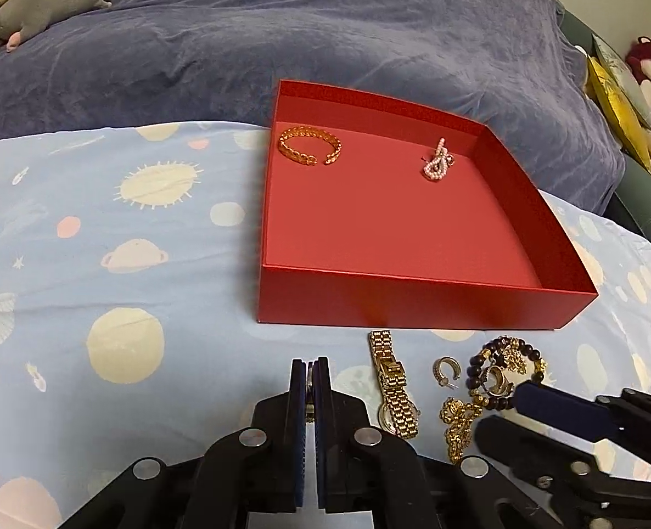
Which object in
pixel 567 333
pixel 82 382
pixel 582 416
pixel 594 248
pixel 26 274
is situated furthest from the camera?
pixel 594 248

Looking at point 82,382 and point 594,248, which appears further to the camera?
point 594,248

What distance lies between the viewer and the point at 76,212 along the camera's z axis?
0.651ft

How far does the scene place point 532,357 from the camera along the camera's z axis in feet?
0.685

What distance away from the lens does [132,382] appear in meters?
0.143

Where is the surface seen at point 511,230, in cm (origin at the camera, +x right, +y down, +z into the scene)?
(18.3, -3.6, 29.8)

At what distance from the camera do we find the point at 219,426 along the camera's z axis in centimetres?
14.2

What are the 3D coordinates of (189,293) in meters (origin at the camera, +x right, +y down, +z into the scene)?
(-0.078, 0.016, 0.184)

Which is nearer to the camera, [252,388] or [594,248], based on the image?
[252,388]

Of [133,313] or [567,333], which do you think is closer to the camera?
[133,313]

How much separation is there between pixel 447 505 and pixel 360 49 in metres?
0.788

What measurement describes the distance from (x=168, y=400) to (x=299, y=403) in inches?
3.48

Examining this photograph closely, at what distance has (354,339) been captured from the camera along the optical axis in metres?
0.189

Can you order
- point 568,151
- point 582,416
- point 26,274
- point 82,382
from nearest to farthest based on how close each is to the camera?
point 582,416 < point 82,382 < point 26,274 < point 568,151

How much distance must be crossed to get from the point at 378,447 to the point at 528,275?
25.5 cm

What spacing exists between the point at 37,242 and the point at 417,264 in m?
0.275

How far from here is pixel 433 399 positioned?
177 mm

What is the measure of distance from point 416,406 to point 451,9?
1251 mm

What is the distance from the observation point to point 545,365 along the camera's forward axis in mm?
205

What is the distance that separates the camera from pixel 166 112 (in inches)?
25.09

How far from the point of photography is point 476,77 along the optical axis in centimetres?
74.5

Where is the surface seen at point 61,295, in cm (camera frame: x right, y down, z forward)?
(-15.8, 1.6, 15.8)

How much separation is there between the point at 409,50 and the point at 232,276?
2.553 ft
